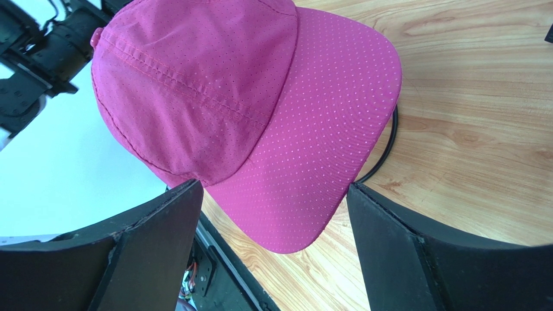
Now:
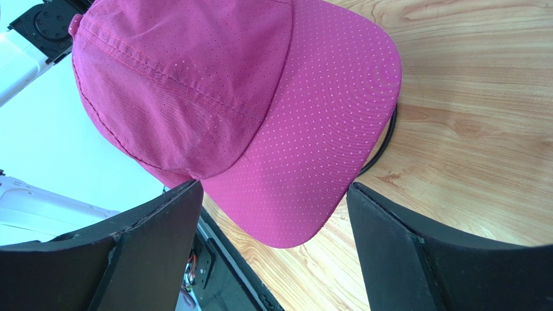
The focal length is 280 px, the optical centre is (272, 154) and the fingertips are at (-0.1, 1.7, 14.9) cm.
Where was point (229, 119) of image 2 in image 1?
[235, 122]
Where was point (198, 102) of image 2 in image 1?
[205, 105]
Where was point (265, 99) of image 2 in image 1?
[270, 104]
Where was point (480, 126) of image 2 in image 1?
[477, 136]
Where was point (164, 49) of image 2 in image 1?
[174, 56]
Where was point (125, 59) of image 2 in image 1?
[138, 65]
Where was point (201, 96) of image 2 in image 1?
[207, 100]
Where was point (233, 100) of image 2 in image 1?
[238, 104]
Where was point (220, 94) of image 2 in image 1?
[226, 98]
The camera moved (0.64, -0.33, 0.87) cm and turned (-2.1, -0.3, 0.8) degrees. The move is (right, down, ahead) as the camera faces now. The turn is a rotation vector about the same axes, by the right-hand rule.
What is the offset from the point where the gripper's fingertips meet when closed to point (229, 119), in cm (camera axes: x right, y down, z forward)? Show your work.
Match in image 1: (235, 122)
Lens distortion: small
Without the rotation = (235, 122) rotated by (2.1, 0.3, -0.8) degrees = (236, 112)
Shift in x = 236 - 229 = 7 px, too small to triangulate
Depth ≈ 17.4 cm
Right of the camera = (x - centre x) * depth / focal length = (229 - 272) * 17.4 / 280 = -2.7 cm
Down from the camera = (y - centre y) * depth / focal length = (119 - 154) * 17.4 / 280 = -2.2 cm
From the fingertips = (right, down, depth) - fingertips = (-2.7, -2.2, 17.4) - (-0.1, 1.7, 14.9) = (-2.6, -3.9, 2.5) cm
Between the fingers? no
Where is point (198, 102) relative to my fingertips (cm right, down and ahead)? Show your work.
Match in image 1: (205, 105)
Lens distortion: small
Without the rotation = (205, 105) rotated by (2.1, 0.3, -0.8) degrees = (205, 95)
Shift in x = 205 - 198 = 7 px, too small to triangulate
Depth ≈ 17.1 cm
Right of the camera = (x - centre x) * depth / focal length = (198 - 272) * 17.1 / 280 = -4.5 cm
Down from the camera = (y - centre y) * depth / focal length = (102 - 154) * 17.1 / 280 = -3.2 cm
From the fingertips = (right, down, depth) - fingertips = (-4.5, -3.2, 17.1) - (-0.1, 1.7, 14.9) = (-4.4, -4.9, 2.2) cm
Between the fingers? no
